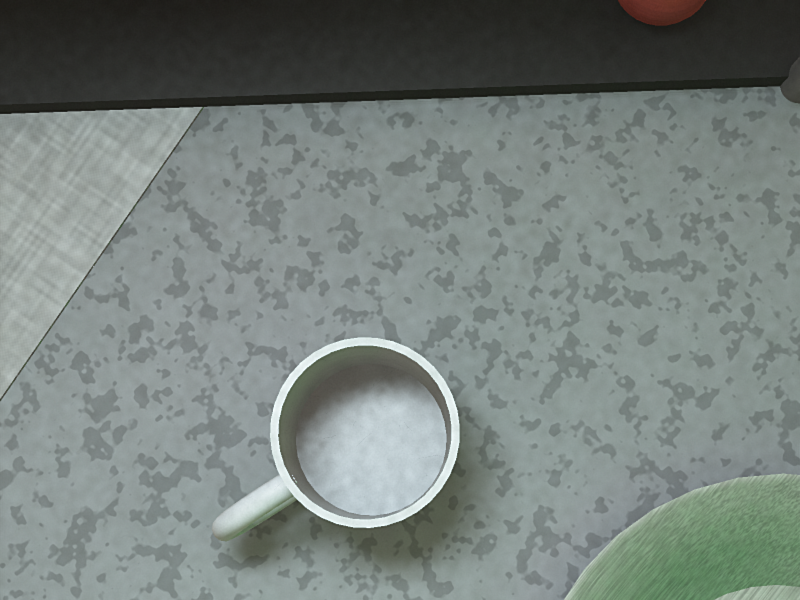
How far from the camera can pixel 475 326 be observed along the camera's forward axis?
56.9 cm

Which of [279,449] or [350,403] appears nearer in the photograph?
[279,449]

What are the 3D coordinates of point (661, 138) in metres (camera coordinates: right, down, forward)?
(0.116, -0.072, 0.580)

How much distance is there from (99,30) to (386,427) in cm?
21.4

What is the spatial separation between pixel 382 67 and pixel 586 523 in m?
0.22

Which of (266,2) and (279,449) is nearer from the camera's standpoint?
(279,449)

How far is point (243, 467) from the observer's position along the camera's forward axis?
561mm

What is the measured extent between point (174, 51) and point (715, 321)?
0.26 metres

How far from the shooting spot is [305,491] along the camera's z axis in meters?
0.50

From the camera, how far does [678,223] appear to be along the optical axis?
0.57 metres

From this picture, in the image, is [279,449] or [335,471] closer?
[279,449]

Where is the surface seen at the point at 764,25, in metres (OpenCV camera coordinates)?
(0.159, -0.120, 0.570)

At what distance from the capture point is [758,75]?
0.57 m

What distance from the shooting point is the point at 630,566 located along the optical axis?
21.14 inches

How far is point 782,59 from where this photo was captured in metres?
0.57

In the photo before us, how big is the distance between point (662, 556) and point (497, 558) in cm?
6.9

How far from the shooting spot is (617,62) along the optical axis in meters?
0.57
